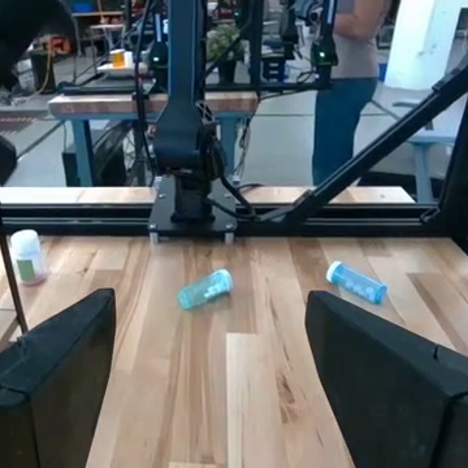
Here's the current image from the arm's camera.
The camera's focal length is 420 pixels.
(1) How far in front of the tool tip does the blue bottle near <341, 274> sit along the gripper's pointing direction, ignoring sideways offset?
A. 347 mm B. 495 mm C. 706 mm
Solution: A.
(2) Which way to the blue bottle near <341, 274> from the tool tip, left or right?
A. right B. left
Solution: A.
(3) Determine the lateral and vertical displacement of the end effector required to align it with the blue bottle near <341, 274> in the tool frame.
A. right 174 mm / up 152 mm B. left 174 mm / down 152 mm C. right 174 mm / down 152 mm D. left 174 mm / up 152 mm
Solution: C.
